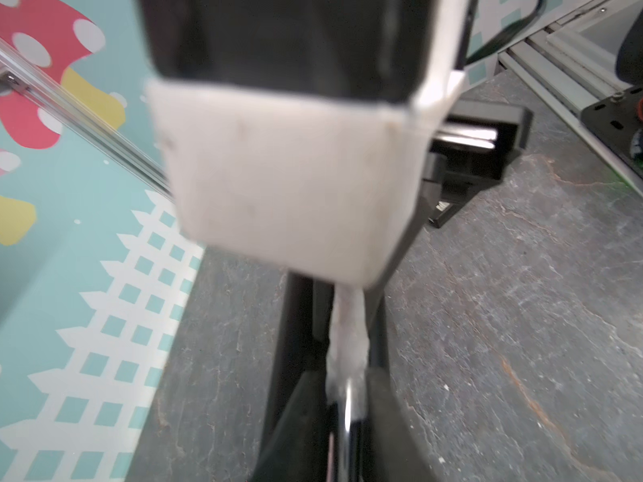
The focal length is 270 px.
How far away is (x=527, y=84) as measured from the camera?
37.4 cm

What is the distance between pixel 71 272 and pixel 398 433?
61.5 cm

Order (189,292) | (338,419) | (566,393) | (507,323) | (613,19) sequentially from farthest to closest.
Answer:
1. (189,292)
2. (613,19)
3. (507,323)
4. (566,393)
5. (338,419)

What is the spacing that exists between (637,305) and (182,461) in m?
0.525

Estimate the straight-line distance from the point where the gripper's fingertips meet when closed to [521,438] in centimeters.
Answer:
20.7

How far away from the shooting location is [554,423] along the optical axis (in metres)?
0.196

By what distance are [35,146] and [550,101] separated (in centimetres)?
82.4

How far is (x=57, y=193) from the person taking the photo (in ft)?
1.684

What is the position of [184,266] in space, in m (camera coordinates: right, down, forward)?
(-0.324, 0.057, 0.676)

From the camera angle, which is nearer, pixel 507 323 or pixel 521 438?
pixel 521 438

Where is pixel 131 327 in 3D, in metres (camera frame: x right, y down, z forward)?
(-0.354, 0.151, 0.541)

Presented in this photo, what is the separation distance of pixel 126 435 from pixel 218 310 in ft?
0.753

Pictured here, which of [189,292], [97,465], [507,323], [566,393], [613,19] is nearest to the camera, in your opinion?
[566,393]

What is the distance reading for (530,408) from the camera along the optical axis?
8.19 inches

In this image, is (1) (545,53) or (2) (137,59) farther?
(2) (137,59)

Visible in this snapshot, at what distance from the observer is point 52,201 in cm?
50.3

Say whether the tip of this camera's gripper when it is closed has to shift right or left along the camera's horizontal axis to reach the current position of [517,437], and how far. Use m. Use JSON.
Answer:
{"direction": "right", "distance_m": 0.147}

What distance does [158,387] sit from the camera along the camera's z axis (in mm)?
497

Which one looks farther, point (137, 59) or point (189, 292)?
point (189, 292)

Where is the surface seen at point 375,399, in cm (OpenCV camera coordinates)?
(1.6, 4.2, 7.7)

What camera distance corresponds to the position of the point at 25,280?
17.54 inches

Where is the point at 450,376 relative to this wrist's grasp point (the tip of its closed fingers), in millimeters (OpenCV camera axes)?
(115, 72, 154)

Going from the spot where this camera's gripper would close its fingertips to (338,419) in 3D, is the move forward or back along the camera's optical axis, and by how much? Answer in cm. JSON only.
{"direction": "back", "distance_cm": 1.8}

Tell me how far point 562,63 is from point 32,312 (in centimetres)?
84.5

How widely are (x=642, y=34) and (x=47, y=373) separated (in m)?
0.759

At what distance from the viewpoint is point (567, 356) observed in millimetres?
209

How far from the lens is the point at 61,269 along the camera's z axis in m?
0.486
